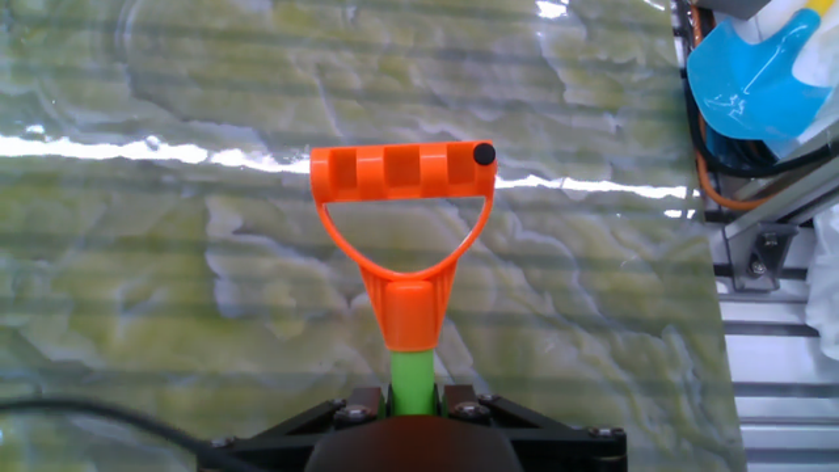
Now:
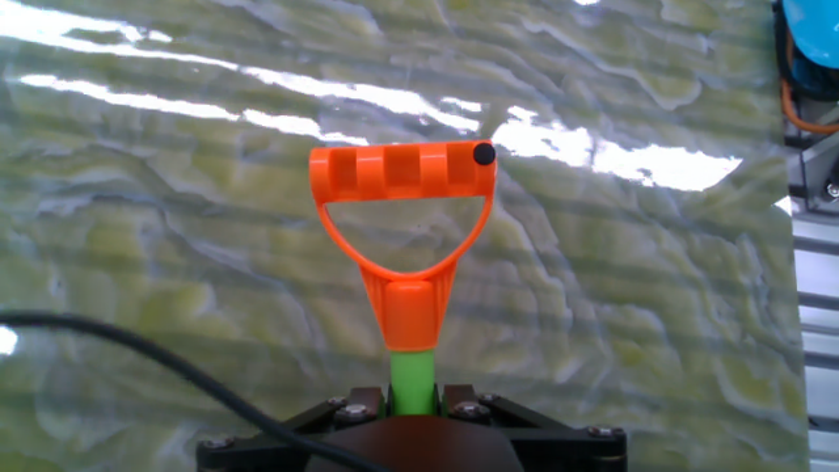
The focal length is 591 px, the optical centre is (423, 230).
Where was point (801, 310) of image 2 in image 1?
[737, 401]
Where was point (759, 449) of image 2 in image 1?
out of view
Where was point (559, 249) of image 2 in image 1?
[473, 368]
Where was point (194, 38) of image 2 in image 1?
[70, 184]
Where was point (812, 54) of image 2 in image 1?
[721, 127]
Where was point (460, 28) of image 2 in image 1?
[356, 137]
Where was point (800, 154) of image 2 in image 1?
[722, 229]
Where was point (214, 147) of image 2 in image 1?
[93, 302]
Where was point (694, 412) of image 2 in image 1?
out of view
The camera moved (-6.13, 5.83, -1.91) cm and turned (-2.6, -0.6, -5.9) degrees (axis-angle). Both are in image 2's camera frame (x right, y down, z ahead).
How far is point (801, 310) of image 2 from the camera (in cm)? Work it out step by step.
Same point in image 1: (737, 401)
Lens distortion: small
Without the rotation = (737, 401) rotated by (2.6, 0.6, 5.9) degrees = (723, 404)
Disparity in y = 404 - 310 = 94 px
Pixels from centre = 404 - 230 = 174 px
Depth = (focal length * move down - pixels from centre * move ahead) / disparity = (591 * 5.83 - 174 * (-1.91)) / 94 = (3445.53 - (-332.34)) / 94 = 3777.87 / 94 = 40.2 cm
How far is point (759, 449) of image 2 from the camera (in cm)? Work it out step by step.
Same point in image 1: out of view, so can't triangulate
Estimated depth ≈ 36.3 cm
